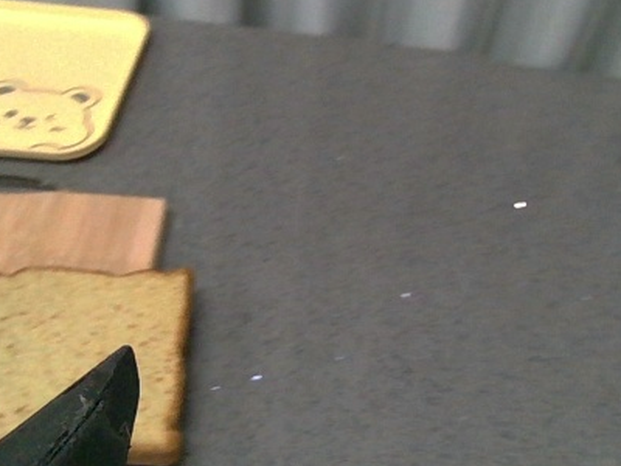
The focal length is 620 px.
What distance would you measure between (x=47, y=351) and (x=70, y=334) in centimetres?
1.5

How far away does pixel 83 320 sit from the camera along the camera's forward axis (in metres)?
0.352

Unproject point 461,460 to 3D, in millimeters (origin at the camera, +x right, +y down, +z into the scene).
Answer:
(85, 127, 343)

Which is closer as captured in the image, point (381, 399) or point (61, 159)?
point (381, 399)

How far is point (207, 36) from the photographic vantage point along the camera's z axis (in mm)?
650

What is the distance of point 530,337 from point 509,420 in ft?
0.218

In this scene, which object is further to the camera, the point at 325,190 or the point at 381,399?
the point at 325,190

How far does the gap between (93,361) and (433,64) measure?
47.7cm

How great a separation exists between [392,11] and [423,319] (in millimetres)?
402

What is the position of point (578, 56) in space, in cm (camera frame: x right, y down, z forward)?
(30.5, -20.1, 69.1)

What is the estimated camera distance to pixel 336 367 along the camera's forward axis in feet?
1.241

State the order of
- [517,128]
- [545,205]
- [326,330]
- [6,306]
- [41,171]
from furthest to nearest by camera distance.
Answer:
1. [517,128]
2. [545,205]
3. [41,171]
4. [326,330]
5. [6,306]

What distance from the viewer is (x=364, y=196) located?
49.1 centimetres

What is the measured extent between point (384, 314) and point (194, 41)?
38.0cm

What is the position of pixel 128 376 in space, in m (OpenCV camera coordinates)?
(-0.028, 0.022, 0.096)

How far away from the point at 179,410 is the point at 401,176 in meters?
0.278

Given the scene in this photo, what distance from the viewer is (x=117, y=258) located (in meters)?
0.404

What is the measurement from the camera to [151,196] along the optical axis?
468 mm

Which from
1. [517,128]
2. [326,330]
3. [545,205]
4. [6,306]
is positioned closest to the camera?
[6,306]

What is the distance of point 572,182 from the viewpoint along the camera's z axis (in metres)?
0.533

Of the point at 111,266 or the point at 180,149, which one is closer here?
the point at 111,266

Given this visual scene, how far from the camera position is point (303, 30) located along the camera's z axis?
677 mm

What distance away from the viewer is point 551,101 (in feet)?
2.058
